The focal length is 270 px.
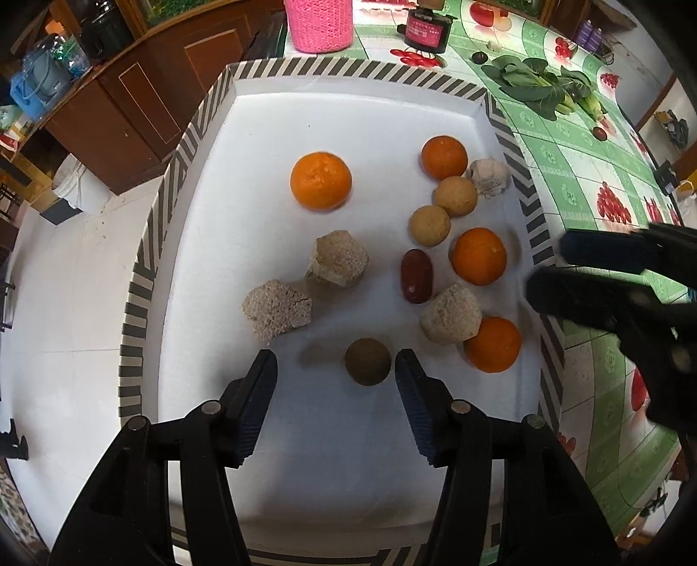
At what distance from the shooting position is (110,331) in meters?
0.887

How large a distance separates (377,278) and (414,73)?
0.171 meters

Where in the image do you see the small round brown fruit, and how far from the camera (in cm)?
[367, 361], 11.9 cm

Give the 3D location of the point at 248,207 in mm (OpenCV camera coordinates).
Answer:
(-53, -48, 153)

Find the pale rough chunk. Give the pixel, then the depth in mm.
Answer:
(451, 314), 123 mm

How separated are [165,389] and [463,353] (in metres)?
0.169

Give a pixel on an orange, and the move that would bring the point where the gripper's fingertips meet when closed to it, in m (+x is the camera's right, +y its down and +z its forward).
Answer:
(478, 256), offset (0.073, -0.050, -0.007)

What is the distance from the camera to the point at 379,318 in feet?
0.454

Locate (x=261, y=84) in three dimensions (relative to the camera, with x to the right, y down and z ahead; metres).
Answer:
(-0.062, -0.169, 0.173)

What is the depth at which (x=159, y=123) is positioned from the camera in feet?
2.877

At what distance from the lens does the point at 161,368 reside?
124 mm

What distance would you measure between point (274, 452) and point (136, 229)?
1345 mm

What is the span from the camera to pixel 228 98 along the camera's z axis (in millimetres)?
169

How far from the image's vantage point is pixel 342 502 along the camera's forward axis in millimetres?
112

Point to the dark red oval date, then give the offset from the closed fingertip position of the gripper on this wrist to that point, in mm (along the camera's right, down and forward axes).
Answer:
(417, 276), offset (41, -39, 0)

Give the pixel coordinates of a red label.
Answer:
[426, 31]

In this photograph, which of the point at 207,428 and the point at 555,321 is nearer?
the point at 207,428

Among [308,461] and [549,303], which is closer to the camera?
[549,303]

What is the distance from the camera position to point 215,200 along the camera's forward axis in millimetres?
153

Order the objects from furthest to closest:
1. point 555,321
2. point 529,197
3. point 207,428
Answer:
point 529,197
point 555,321
point 207,428

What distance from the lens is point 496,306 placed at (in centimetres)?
14.1

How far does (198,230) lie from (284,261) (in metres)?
0.060

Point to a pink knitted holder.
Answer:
[320,21]
